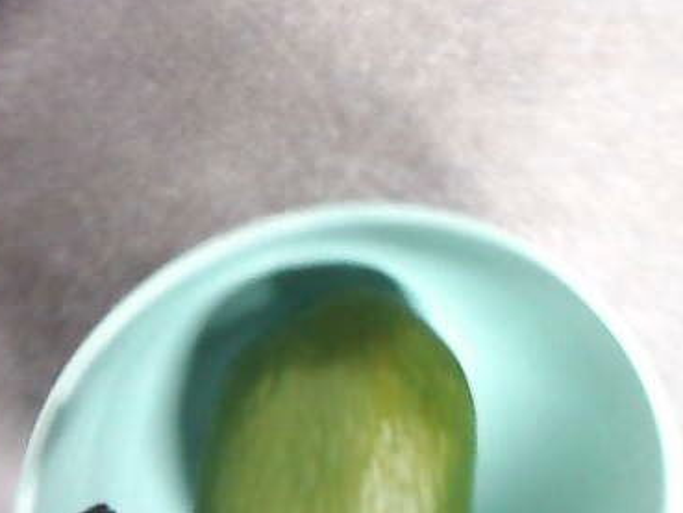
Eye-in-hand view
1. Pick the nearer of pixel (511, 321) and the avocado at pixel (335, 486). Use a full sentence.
Comparing pixel (511, 321) with the avocado at pixel (335, 486), the nearer to the camera is the avocado at pixel (335, 486).
